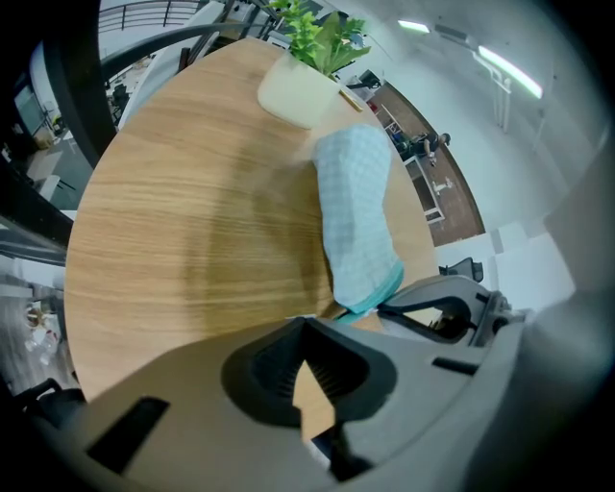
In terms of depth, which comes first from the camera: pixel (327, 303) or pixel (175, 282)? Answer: pixel (175, 282)
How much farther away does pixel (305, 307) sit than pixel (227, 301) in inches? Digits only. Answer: 1.1
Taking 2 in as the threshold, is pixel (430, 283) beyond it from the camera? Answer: yes
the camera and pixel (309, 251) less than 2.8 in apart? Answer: no
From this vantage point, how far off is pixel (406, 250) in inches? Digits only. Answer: 10.4
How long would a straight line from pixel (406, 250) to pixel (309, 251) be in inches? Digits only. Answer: 9.7
